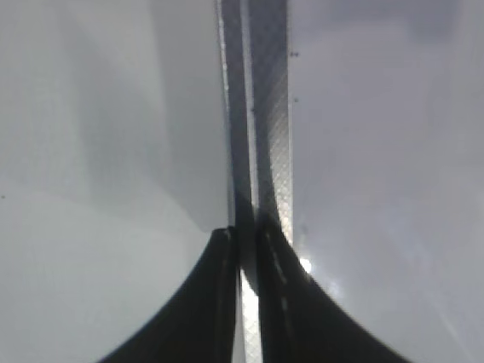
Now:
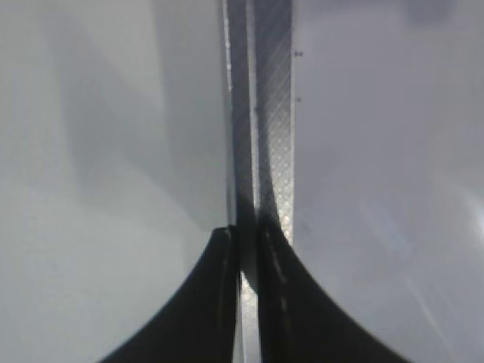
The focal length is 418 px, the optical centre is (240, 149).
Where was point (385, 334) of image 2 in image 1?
[408, 351]
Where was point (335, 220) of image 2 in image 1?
[355, 235]
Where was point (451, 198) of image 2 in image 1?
[472, 214]
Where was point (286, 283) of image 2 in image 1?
on the gripper
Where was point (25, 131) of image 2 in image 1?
[55, 150]
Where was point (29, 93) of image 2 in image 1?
[60, 114]
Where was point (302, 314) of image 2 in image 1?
on the gripper
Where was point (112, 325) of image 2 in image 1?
hidden
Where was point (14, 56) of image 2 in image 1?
[47, 80]
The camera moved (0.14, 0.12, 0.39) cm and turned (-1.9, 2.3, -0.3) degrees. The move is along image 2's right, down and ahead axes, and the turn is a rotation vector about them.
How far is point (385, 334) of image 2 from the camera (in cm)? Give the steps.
Same point in image 1: (408, 351)
Lens distortion: small
Corrected for the turn = (408, 351) rotated by (1.9, -2.3, 0.3) degrees = (385, 332)
Disparity in y = 332 - 334 = -2 px, too small to triangulate
Depth by eye: about 19.9 cm
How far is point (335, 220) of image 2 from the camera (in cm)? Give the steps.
Same point in image 1: (355, 235)
Lens distortion: small
Corrected for the turn = (355, 235) rotated by (1.9, -2.3, 0.3) degrees = (336, 220)
Disparity in x = 336 - 335 = 1 px, too small to triangulate
Depth by eye: about 16.7 cm
